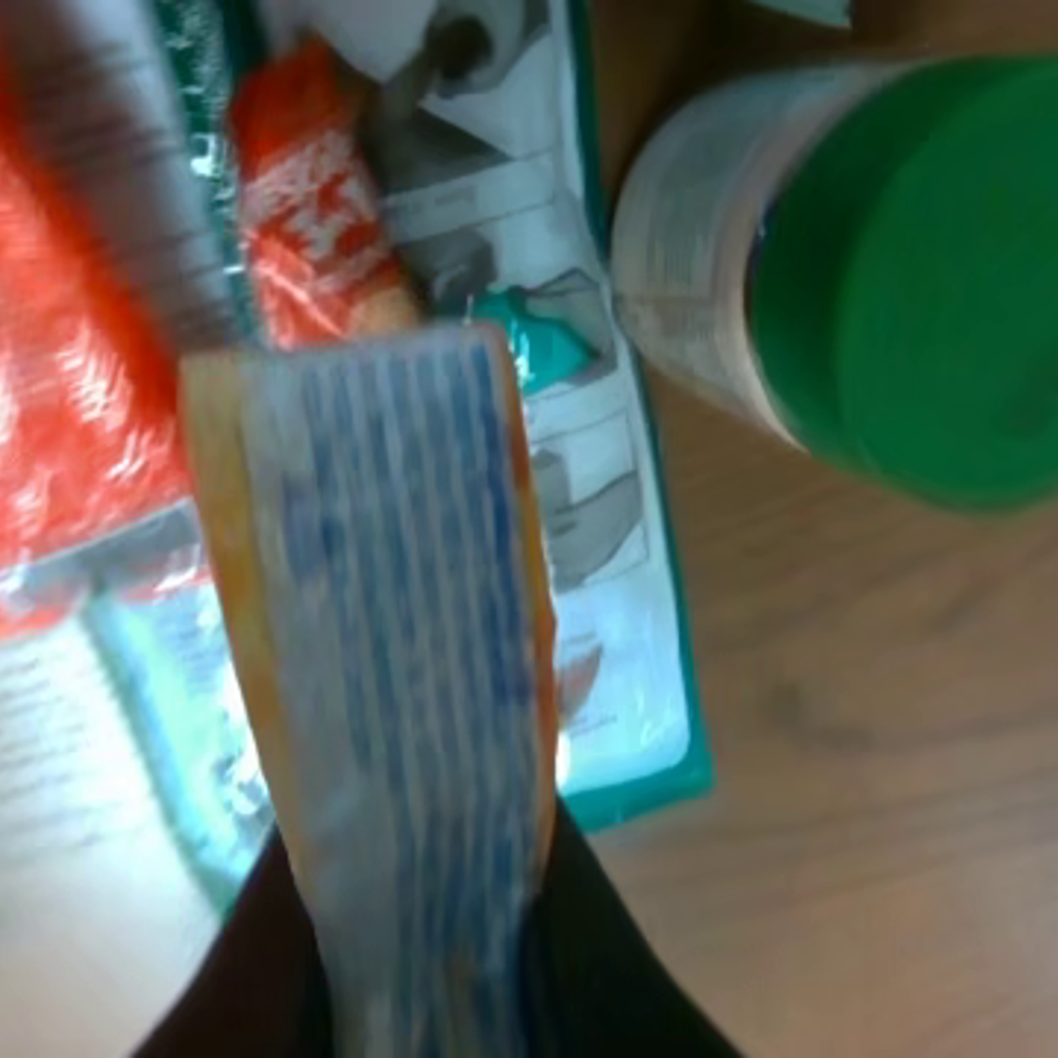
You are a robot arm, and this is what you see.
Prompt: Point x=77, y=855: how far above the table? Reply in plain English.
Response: It's 0.0 cm up.

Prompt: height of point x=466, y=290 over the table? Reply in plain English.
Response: Its height is 1.5 cm.

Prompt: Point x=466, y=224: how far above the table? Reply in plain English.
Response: It's 1.5 cm up.

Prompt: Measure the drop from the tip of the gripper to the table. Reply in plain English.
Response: The tips are 12.9 cm up.

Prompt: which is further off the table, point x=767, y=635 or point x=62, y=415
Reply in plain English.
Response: It's point x=62, y=415.

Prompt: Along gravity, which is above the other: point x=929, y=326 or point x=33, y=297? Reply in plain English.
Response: Point x=929, y=326 is higher.

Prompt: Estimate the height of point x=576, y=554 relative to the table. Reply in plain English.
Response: Its height is 1.7 cm.

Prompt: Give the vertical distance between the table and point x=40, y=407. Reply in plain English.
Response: Its height is 4.5 cm.

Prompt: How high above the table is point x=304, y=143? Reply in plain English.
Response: Its height is 2.5 cm.

